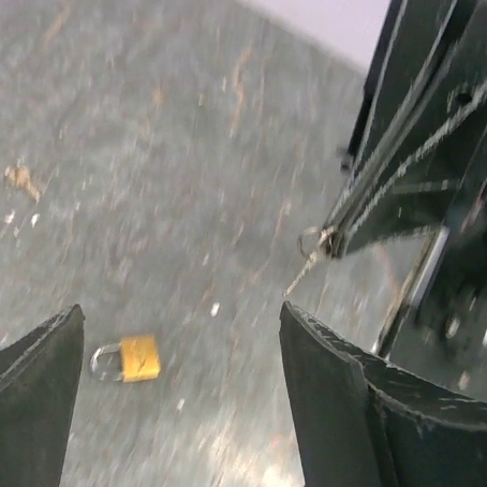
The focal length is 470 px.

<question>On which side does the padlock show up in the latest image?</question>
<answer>left</answer>
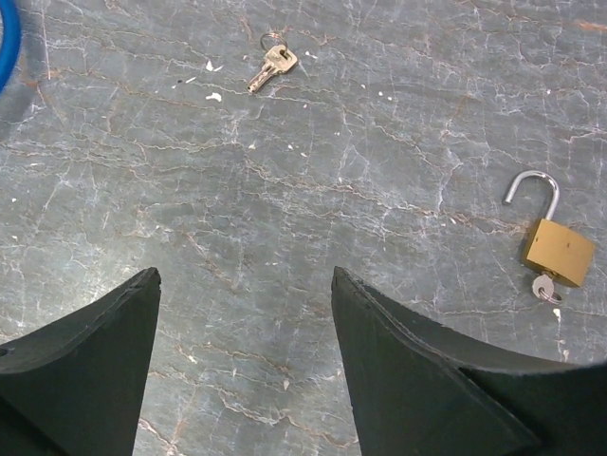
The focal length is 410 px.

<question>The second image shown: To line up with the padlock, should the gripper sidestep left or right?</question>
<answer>right</answer>
